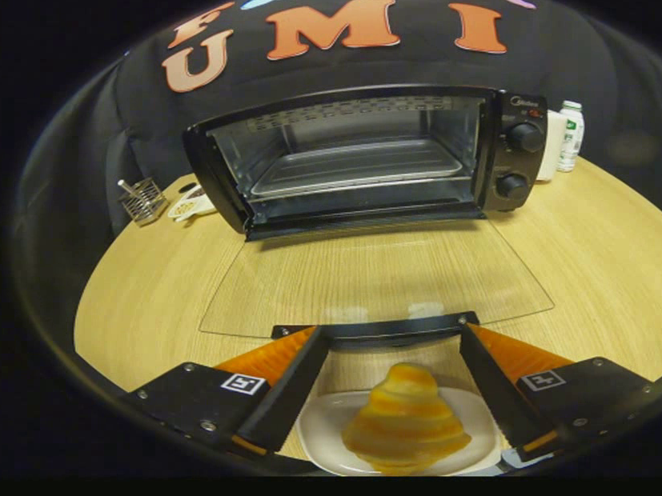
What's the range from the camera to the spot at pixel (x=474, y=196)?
about 26.2 centimeters
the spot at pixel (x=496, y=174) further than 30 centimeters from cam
nope
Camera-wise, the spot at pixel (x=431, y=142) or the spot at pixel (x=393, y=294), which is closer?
the spot at pixel (x=393, y=294)
